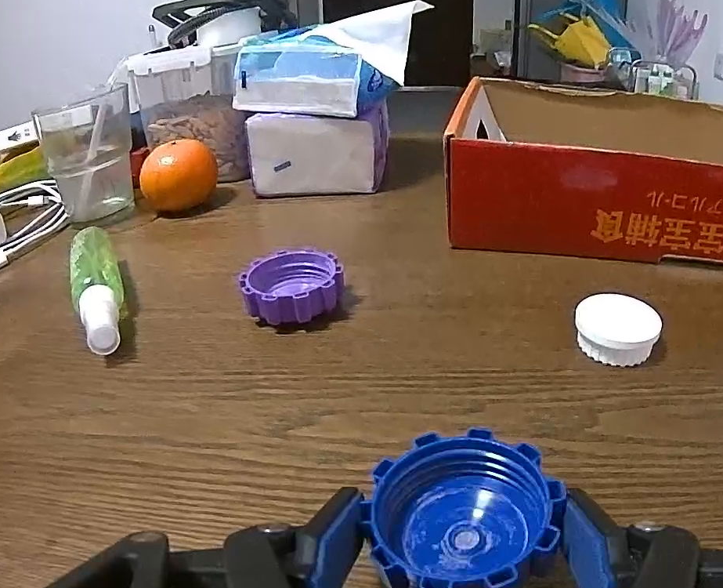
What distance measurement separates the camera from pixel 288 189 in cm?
45.5

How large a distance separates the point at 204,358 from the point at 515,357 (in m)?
0.149

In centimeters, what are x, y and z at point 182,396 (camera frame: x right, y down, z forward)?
(-8.3, 4.4, 25.7)

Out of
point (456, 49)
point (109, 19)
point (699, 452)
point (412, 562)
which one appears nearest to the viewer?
point (412, 562)

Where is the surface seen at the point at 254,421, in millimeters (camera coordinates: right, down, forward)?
(-45, 52, 239)

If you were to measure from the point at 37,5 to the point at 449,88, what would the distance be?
311.2 cm

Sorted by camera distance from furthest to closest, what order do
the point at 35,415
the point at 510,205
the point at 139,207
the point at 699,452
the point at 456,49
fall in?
the point at 456,49
the point at 139,207
the point at 510,205
the point at 35,415
the point at 699,452

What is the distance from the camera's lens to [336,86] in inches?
16.10

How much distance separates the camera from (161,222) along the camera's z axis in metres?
0.445

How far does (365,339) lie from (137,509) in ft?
0.438

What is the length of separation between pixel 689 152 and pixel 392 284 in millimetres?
356

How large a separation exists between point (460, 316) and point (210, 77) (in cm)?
30.9

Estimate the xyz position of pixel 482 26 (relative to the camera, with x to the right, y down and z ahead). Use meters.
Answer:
(0.870, -2.145, 4.251)

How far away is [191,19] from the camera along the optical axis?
457mm

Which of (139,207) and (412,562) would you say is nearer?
(412,562)

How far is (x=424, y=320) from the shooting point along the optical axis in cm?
29.3

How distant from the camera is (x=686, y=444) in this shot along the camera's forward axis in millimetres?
201

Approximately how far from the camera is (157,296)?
341mm

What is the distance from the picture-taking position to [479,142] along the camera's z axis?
0.317 metres

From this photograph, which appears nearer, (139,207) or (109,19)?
(139,207)

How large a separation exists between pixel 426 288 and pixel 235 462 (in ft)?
0.488

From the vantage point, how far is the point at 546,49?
2.624 metres
